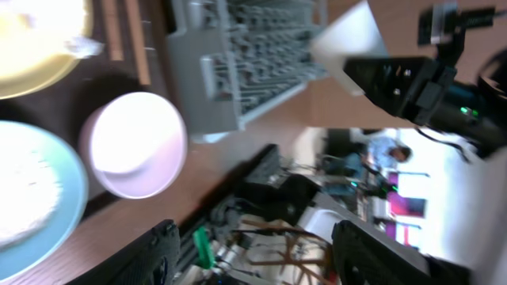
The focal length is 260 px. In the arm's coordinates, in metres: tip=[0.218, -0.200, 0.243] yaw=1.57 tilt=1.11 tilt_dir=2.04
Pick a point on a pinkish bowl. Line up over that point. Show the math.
Pinkish bowl: at (135, 142)
Spot straight below the gripper: left of the image
Offset right in the image ≈ 0.129 m
Offset up in the image ≈ 0.024 m
Image right, in the arm's axes = (cos(yaw), sin(yaw)) = (cos(1.57), sin(1.57)) = (0.001, 1.000)
Image up, in the arm's axes = (-sin(yaw), cos(yaw)) = (-1.000, 0.001)
Move = offset right × image right + offset up × image up = 0.129 × (0.001, 1.000) + 0.024 × (-1.000, 0.001) = (-0.024, 0.129) m
Target = tip + move = (0.218, -0.200) + (-0.024, 0.129) = (0.194, -0.071) m
Distance to move = √((-0.024)² + 0.129²) = 0.131 m
Lined up before moving (within 0.02 m)? 0.131 ≥ 0.02, so no
